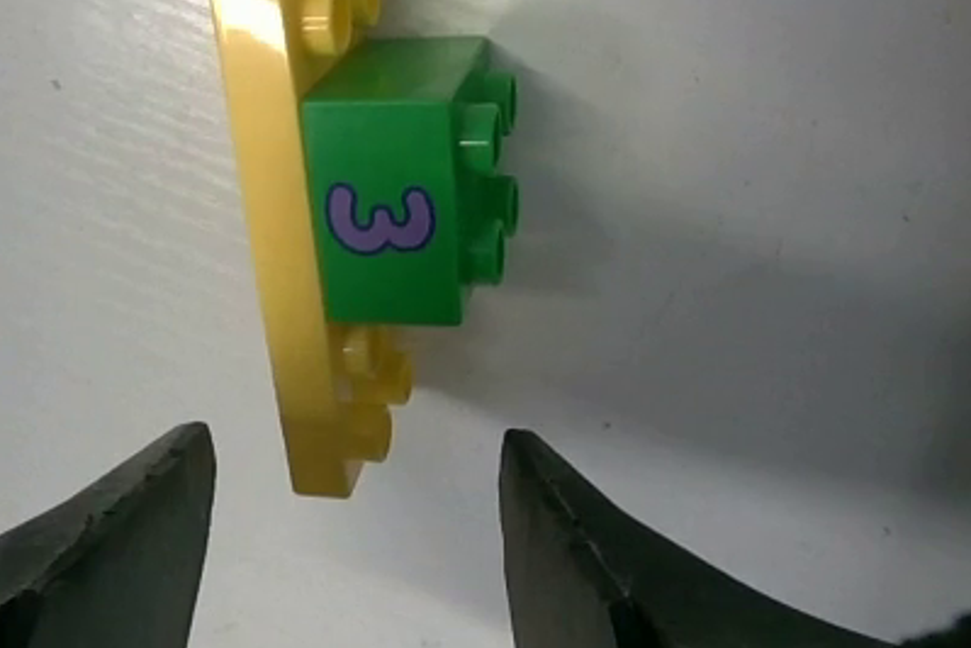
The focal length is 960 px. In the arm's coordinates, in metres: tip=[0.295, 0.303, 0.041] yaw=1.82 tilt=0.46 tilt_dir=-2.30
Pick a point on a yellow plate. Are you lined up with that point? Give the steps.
Yellow plate: pixel (283, 142)
Going straight down, the gripper lands at: (353, 449)
Error right in the image ≈ -0.005 m
Error up in the image ≈ 0.051 m
Image right, in the arm's axes = (cos(yaw), sin(yaw)) = (cos(1.82), sin(1.82)) = (-0.247, 0.969)
Image up, in the arm's axes = (-sin(yaw), cos(yaw)) = (-0.969, -0.247)
Move = error right * image right + error up * image up = -0.005 * (-0.247, 0.969) + 0.051 * (-0.969, -0.247) = (-0.048, -0.017) m
Goal = tip + move = (0.295, 0.303) + (-0.048, -0.017) = (0.247, 0.286) m
Length of the move = sqrt((-0.048)^2 + (-0.017)^2) = 0.051 m
Lined up (within 0.02 m)? 0.051 >= 0.02, so no
